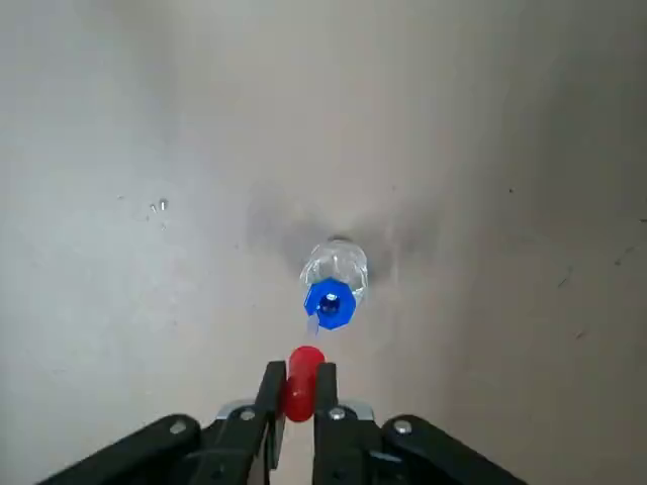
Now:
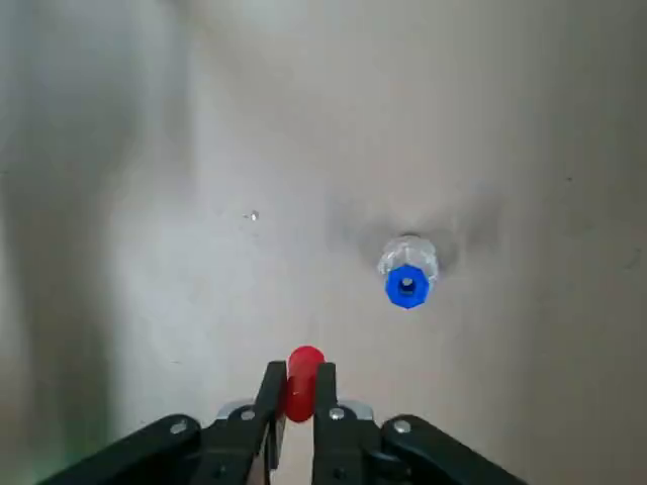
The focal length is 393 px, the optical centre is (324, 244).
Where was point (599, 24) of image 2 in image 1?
[548, 28]
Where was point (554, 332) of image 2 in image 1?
[482, 348]
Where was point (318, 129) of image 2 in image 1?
[242, 112]
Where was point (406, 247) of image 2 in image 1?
[335, 255]
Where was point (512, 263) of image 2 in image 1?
[444, 275]
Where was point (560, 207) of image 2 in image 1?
[497, 219]
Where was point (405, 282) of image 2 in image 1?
[330, 297]
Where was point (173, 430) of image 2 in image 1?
on the gripper
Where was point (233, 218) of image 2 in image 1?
[136, 208]
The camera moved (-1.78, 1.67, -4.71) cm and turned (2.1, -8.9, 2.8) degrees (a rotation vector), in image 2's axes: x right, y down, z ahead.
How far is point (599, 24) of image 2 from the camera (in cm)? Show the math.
Match in image 1: (548, 28)
Lens distortion: small
Without the rotation = (548, 28) rotated by (-2.1, 8.9, -2.8) degrees = (619, 12)
Shift in x = 619 - 599 = 20 px
Pixels from centre = 619 - 324 = 295 px
Depth = (focal length * move right - pixels from centre * move ahead) / shift = (393 * (-1.78) - 295 * (-4.71)) / 20 = (-699.54 - (-1389.45)) / 20 = 689.91 / 20 = 34.5 cm
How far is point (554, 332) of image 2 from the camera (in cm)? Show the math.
Match in image 1: (482, 348)
Lens distortion: small
Without the rotation = (482, 348) rotated by (-2.1, 8.9, -2.8) degrees = (566, 363)
Shift in y = 363 - 332 = 31 px
Pixels from centre = 363 - 244 = 119 px
Depth = (focal length * move down - pixels from centre * move ahead) / shift = (393 * 1.67 - 119 * (-4.71)) / 31 = (656.31 - (-560.49)) / 31 = 1216.8 / 31 = 39.3 cm
